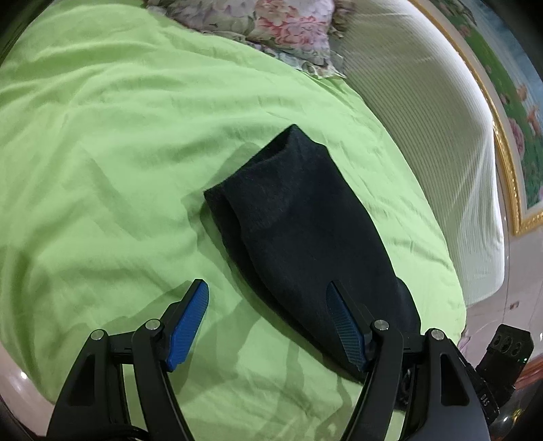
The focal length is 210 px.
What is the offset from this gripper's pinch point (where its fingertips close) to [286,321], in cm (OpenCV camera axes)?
(1.5, 4.0, 2.5)

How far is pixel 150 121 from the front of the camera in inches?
5.62

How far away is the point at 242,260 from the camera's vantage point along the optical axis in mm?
149

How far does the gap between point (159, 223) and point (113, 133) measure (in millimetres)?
89

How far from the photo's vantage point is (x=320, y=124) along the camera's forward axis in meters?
0.304

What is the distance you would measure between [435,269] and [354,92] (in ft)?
1.667

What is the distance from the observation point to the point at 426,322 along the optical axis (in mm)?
310

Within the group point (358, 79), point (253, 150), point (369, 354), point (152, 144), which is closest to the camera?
point (369, 354)

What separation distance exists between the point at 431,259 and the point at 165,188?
54.4cm

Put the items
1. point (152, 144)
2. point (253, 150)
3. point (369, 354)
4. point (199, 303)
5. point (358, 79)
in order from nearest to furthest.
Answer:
point (369, 354), point (199, 303), point (152, 144), point (253, 150), point (358, 79)

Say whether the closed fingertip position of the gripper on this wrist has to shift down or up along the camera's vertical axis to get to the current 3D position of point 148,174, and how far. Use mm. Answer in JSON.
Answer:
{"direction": "up", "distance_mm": 73}

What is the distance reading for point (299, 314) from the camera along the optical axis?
149mm

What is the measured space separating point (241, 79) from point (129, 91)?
149 millimetres

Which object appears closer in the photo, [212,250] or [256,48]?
[212,250]

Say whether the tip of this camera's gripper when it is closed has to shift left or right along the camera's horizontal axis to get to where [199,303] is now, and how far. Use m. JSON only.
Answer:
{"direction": "left", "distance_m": 0.036}

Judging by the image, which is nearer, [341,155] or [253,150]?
[253,150]

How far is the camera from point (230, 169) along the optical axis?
176 mm

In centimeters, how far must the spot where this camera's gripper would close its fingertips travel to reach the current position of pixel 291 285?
2.5

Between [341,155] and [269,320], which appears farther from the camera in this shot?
[341,155]

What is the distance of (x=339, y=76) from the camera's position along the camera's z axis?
0.418 m

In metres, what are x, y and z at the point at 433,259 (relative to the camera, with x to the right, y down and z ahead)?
(0.410, 0.077, 0.393)

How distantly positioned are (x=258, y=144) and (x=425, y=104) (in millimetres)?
546

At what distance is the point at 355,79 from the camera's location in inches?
18.05

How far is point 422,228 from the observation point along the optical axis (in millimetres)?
417

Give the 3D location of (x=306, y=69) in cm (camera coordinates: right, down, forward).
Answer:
(8.9, -36.4, 37.2)

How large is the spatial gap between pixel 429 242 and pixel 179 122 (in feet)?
1.831

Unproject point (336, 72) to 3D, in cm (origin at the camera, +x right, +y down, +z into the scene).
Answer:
(17.5, -39.6, 40.1)
